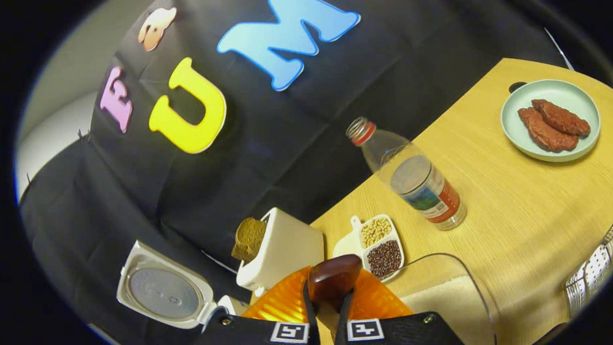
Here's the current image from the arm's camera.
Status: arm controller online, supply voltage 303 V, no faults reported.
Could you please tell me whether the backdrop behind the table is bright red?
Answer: No, the backdrop behind the table is black.
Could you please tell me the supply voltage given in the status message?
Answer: 303 V
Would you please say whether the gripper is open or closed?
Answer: The gripper is closed around a dark reddish-brown object.
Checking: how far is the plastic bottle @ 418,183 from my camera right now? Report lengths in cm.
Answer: The plastic bottle @ 418,183 has a depth from the camera of 20.3 cm.
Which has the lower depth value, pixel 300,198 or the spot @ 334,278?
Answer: Between pixel 300,198 and the spot @ 334,278, the one more in the foreground is the spot @ 334,278.
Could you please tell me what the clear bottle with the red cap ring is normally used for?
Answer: It is normally used for holding a drink, such as water.
